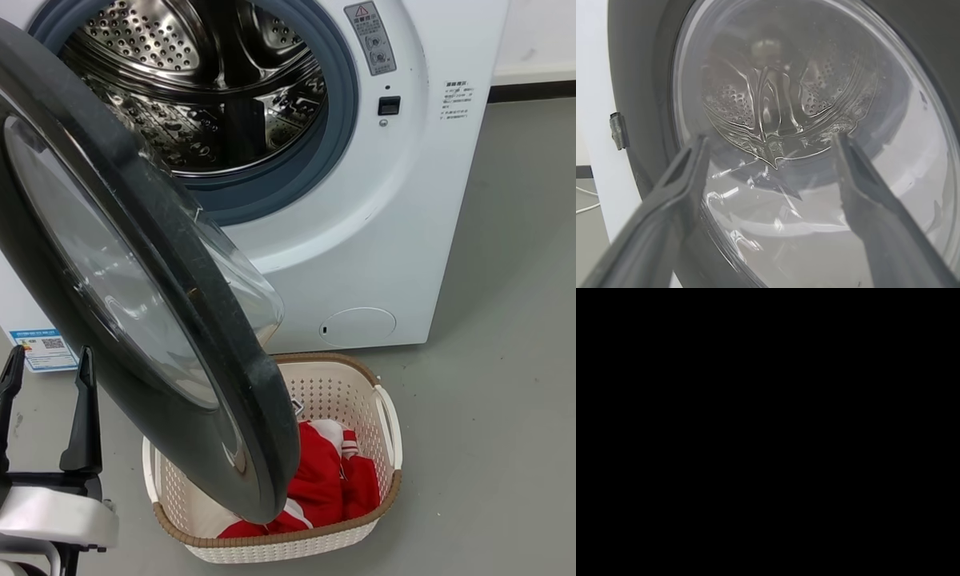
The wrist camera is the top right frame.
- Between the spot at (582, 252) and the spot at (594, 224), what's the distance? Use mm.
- Just about 103 millimeters.
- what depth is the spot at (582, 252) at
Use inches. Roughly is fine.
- The spot at (582, 252) sits about 33 inches away.
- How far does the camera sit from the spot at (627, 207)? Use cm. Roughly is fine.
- 50 centimeters from the camera.
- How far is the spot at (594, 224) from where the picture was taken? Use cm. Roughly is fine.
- Approximately 93 centimeters.
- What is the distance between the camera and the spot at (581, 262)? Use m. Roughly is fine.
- 0.80 meters.
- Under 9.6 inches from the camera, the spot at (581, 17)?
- nope
